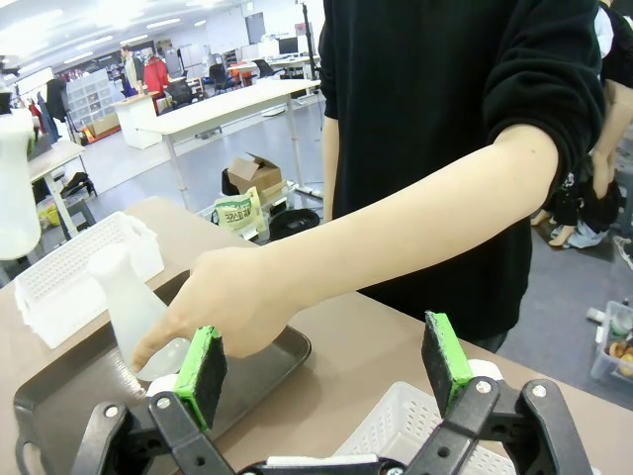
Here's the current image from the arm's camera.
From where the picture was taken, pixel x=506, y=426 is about 8 centimeters away.
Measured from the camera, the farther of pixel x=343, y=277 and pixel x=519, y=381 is pixel x=519, y=381.
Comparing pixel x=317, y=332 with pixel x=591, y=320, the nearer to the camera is pixel x=317, y=332.
